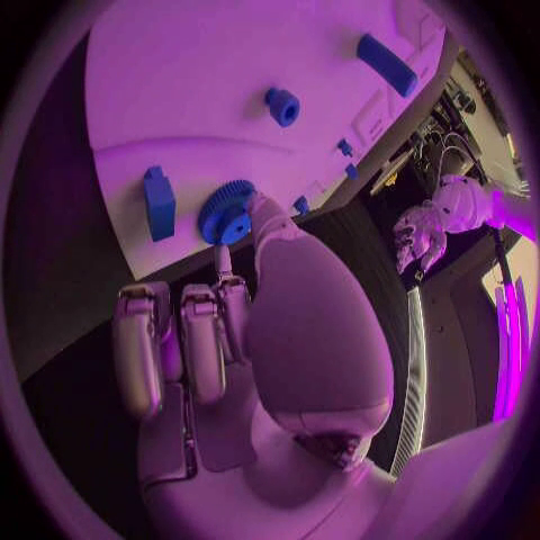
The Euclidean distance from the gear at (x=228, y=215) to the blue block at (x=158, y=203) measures 3 inches.
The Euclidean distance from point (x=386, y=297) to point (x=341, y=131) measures 64 inches.
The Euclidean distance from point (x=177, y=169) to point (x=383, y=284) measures 70 inches.
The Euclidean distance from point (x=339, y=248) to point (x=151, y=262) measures 47 inches.
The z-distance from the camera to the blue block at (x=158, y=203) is 2 inches.
